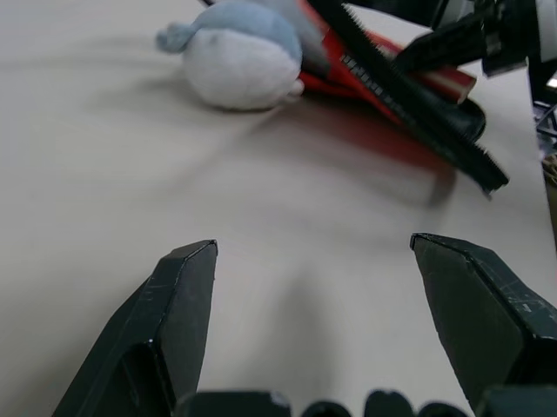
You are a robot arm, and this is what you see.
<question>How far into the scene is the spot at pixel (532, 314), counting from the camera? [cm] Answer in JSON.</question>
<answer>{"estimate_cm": 6.1}</answer>
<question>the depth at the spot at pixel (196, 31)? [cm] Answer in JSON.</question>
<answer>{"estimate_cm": 19.8}</answer>
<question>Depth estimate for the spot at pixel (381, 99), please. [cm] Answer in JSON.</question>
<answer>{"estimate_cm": 17.4}</answer>
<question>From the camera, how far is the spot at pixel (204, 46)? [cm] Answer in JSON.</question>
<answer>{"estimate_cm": 19.6}</answer>
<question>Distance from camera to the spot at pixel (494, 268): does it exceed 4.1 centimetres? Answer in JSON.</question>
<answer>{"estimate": true}</answer>
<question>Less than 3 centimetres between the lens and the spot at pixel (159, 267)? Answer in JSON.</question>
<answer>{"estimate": false}</answer>
